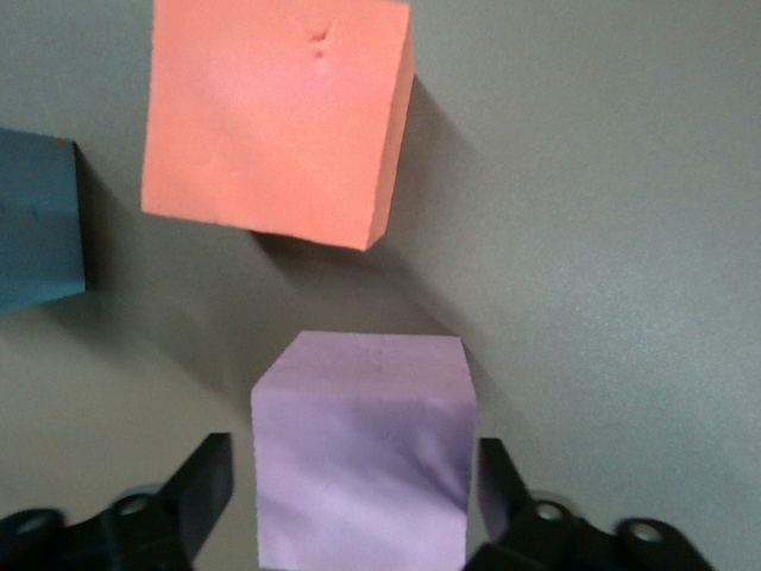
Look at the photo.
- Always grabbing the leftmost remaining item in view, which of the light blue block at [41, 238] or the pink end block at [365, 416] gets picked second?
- The pink end block.
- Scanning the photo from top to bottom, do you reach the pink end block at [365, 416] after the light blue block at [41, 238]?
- Yes.
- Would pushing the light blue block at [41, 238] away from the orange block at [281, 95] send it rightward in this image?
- No.
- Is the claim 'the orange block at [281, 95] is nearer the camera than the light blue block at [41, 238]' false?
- No.
